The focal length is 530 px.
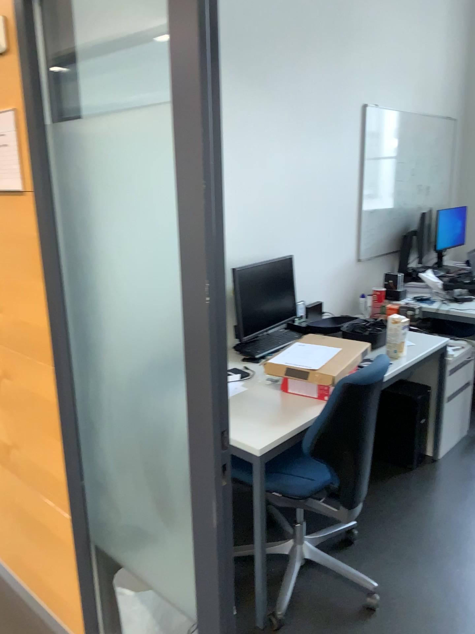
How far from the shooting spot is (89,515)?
164cm

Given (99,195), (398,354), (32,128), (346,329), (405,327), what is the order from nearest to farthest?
(99,195), (32,128), (398,354), (346,329), (405,327)

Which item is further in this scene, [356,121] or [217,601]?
[356,121]

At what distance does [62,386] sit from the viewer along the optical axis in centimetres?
151

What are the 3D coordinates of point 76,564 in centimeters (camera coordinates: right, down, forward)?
(-52, 82, 170)

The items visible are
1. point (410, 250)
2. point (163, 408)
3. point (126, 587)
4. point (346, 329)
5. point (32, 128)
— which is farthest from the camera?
point (410, 250)

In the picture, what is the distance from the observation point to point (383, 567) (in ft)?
7.20

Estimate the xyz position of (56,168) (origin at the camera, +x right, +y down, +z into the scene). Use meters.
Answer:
(-0.47, -0.37, 1.38)

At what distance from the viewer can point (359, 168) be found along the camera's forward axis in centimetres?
350

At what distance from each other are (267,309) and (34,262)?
1.35m

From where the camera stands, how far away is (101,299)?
1273mm

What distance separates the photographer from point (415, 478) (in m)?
2.87

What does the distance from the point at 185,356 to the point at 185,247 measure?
219mm

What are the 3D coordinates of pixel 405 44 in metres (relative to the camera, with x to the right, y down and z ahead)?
(1.18, -1.85, 3.67)

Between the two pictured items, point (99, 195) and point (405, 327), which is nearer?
point (99, 195)

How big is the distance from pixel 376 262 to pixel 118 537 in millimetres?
2941

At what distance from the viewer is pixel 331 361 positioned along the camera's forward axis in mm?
2119

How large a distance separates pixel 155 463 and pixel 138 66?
160 cm

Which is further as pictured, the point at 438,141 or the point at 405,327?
the point at 438,141

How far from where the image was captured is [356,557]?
225 cm

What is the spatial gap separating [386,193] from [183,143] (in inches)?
123

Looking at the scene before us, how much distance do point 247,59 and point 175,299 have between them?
1942 millimetres

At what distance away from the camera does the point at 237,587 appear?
6.75ft
